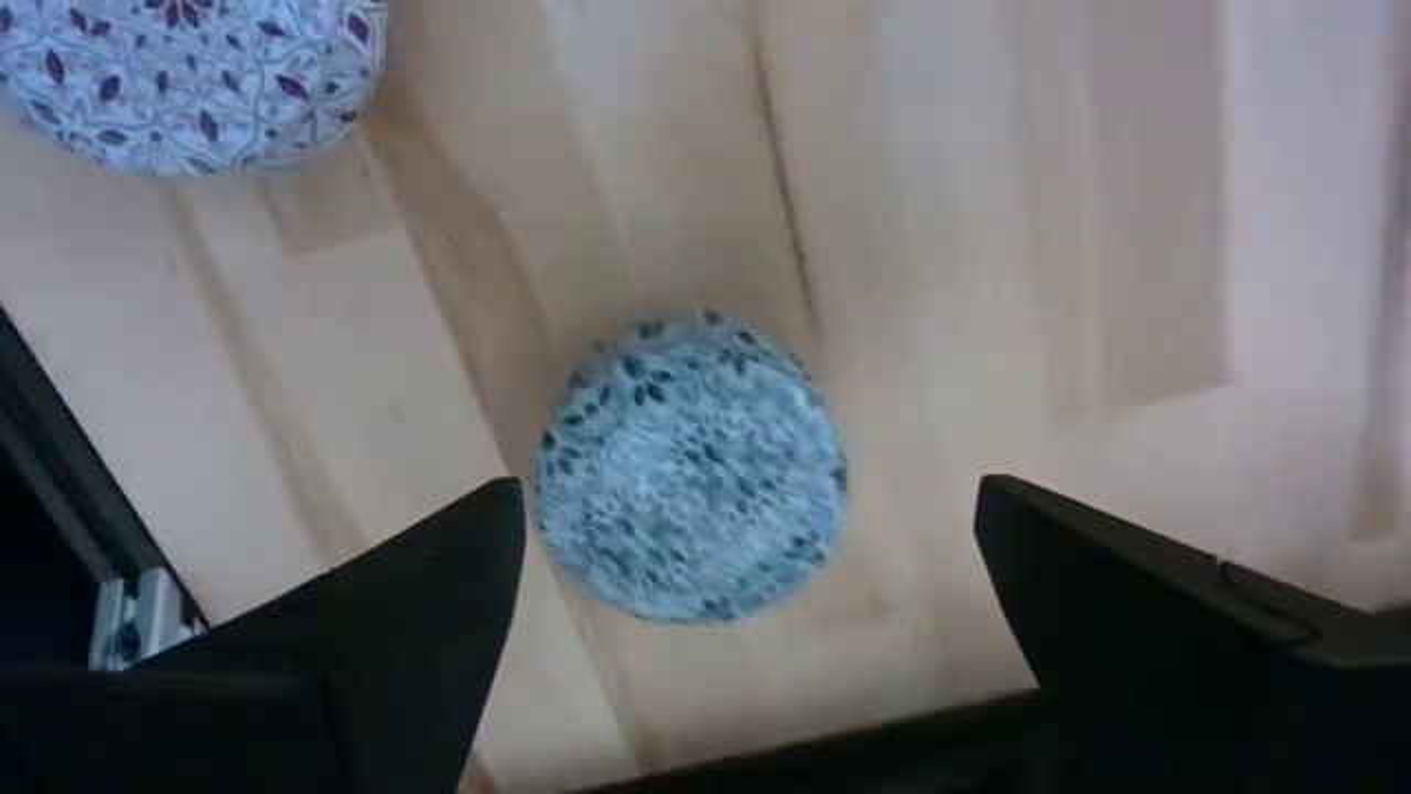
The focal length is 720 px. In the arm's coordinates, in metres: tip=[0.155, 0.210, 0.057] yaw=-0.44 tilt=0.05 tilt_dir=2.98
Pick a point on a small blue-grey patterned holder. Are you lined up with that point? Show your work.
Small blue-grey patterned holder: pixel (695, 464)
Where the gripper would land: (765, 437)
Gap right in the image: about -0.014 m
Gap up in the image: about -0.006 m
Image right, in the arm's axes = (cos(yaw), sin(yaw)) = (cos(-0.44), sin(-0.44)) = (0.905, -0.426)
Image up, in the arm's axes = (-sin(yaw), cos(yaw)) = (0.426, 0.905)
Move = gap right * image right + gap up * image up = -0.014 * (0.905, -0.426) + (-0.006) * (0.426, 0.905) = (-0.015, 0.001) m
Target = tip + move = (0.155, 0.210) + (-0.015, 0.001) = (0.140, 0.211) m
Length of the move = sqrt((-0.015)^2 + 0.001^2) = 0.015 m
Lined up (within 0.02 m)? 0.015 < 0.02, so yes
